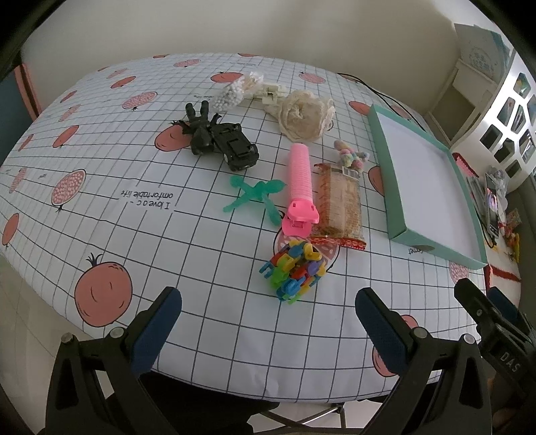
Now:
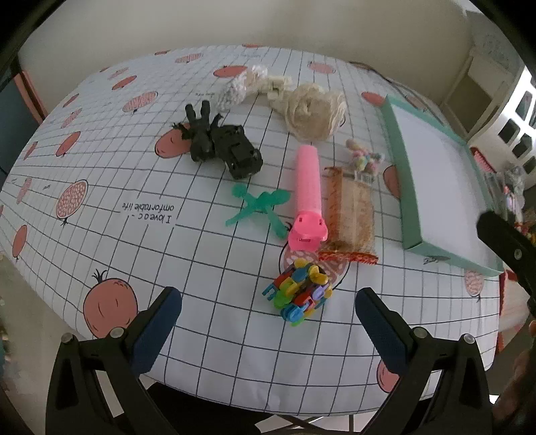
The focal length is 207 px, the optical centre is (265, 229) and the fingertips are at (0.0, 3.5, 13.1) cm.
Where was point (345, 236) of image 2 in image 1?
[335, 222]
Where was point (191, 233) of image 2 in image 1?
[189, 219]
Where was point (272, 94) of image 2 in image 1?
[267, 99]
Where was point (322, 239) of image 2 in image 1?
[315, 221]
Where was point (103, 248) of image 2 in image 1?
[99, 233]
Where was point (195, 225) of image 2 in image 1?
[193, 211]
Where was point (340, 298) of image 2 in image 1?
[332, 281]
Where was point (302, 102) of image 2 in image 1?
[294, 106]
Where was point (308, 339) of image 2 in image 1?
[303, 320]
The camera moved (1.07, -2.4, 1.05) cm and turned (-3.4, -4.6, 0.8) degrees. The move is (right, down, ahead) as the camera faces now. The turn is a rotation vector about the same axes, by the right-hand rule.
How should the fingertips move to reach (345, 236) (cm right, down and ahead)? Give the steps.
In image 1: (335, 222)
Lens distortion: small
Without the rotation = (335, 222) rotated by (3.4, 4.6, -0.8) degrees = (354, 208)
Disparity in y = 208 - 236 = -28 px
Pixels from centre = 208 - 229 = -21 px
Depth = (focal length × move down - pixels from centre × move ahead) / disparity = (207 × (-2.4) - (-21) × 1.05) / (-28) = (-496.8 - (-22.05)) / (-28) = -474.75 / (-28) = 17.0 cm
Right of the camera ≈ 6.9 cm
Down from the camera ≈ 0.6 cm
Offset = (right, down, depth) - fingertips = (6.9, 0.6, 17.0) - (0.0, 3.5, 13.1) = (6.9, -2.9, 3.9) cm
Between the fingers? no
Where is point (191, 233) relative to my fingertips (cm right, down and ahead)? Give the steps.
In image 1: (189, 219)
Lens distortion: small
Without the rotation = (189, 219) rotated by (3.4, 4.6, -0.8) degrees = (207, 208)
Disparity in y = 208 - 233 = -25 px
Pixels from centre = 208 - 229 = -21 px
Depth = (focal length × move down - pixels from centre × move ahead) / disparity = (207 × (-2.4) - (-21) × 1.05) / (-25) = (-496.8 - (-22.05)) / (-25) = -474.75 / (-25) = 19.0 cm
Right of the camera ≈ -7.2 cm
Down from the camera ≈ 0.4 cm
Offset = (right, down, depth) - fingertips = (-7.2, 0.4, 19.0) - (0.0, 3.5, 13.1) = (-7.2, -3.1, 5.9) cm
Between the fingers? no
